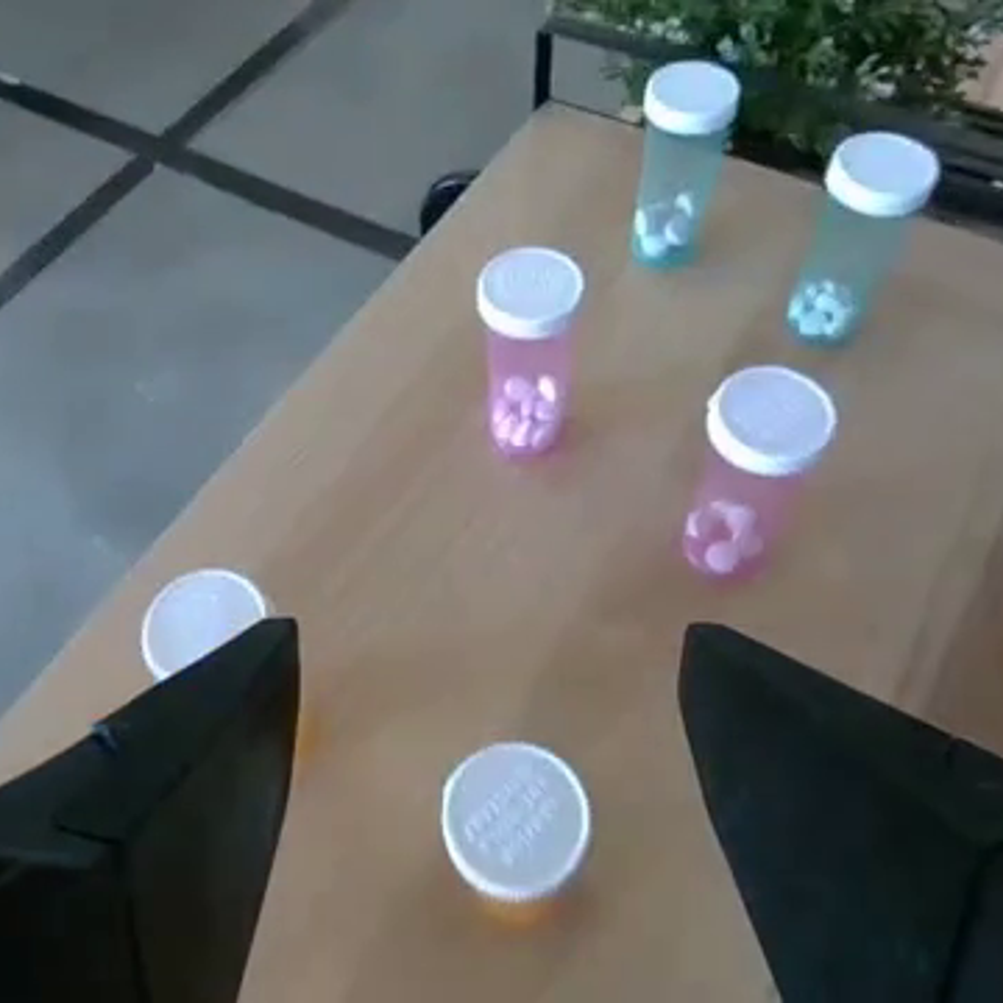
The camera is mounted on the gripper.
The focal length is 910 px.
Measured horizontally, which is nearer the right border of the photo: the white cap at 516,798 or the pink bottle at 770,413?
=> the pink bottle
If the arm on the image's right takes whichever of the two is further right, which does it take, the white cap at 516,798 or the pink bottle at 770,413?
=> the pink bottle
